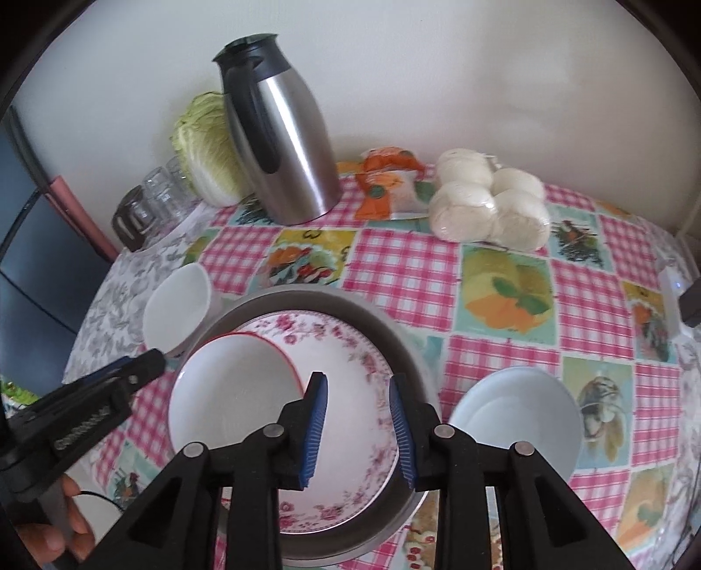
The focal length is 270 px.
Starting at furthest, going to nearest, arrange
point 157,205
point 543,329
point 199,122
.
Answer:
1. point 157,205
2. point 199,122
3. point 543,329

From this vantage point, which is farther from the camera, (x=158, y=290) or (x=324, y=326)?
(x=158, y=290)

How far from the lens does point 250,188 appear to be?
15.89 inches

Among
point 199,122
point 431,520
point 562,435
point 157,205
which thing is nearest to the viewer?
point 562,435

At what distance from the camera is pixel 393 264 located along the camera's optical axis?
297 millimetres

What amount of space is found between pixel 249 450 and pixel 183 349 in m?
0.223

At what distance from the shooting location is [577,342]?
0.211 metres

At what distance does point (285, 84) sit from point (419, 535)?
0.464 metres

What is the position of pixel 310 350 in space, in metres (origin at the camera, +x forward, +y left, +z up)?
(0.227, 0.039, -0.035)

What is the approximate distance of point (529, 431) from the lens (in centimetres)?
16.5

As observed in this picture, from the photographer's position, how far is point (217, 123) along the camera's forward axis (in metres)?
0.278

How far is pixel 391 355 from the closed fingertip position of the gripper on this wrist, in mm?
69

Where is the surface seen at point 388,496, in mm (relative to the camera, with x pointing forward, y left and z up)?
(147, -22, -125)

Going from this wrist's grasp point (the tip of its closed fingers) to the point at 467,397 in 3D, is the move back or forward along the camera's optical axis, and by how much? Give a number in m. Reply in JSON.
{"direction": "forward", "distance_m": 0.040}

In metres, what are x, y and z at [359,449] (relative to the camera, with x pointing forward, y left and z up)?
(0.186, -0.003, -0.107)

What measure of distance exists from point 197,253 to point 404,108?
412 mm

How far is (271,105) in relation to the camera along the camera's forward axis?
0.734ft

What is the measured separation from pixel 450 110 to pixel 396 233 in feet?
0.802

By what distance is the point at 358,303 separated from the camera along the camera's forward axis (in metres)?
0.214

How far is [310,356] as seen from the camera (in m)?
0.227

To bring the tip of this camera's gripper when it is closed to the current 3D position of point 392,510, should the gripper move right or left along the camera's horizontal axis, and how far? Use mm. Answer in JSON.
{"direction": "right", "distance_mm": 23}

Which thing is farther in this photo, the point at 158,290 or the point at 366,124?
the point at 366,124

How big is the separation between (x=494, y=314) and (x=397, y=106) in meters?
0.356

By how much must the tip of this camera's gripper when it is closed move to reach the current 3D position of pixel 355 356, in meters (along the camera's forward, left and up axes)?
(0.081, 0.001, -0.001)

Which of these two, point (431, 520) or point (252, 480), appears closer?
point (252, 480)

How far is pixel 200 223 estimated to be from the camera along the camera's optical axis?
434mm
